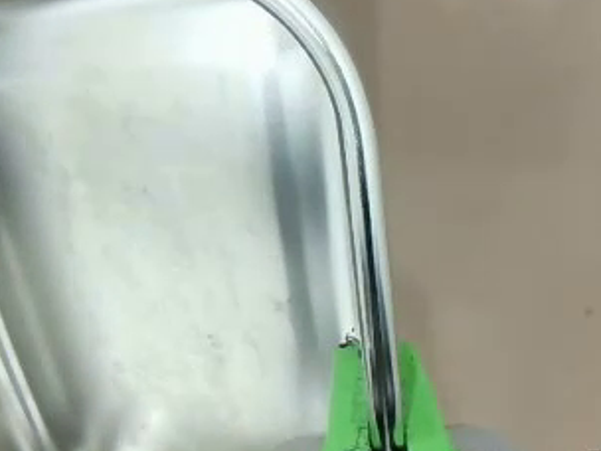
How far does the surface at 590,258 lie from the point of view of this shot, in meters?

Approx. 0.268 m.

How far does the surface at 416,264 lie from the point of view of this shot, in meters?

Approx. 0.286 m.

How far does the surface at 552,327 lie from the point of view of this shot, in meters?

Approx. 0.281 m.

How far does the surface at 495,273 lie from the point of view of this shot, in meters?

Approx. 0.280 m.

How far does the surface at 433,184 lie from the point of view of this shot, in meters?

Approx. 0.274 m.

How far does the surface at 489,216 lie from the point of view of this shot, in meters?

Approx. 0.273 m.

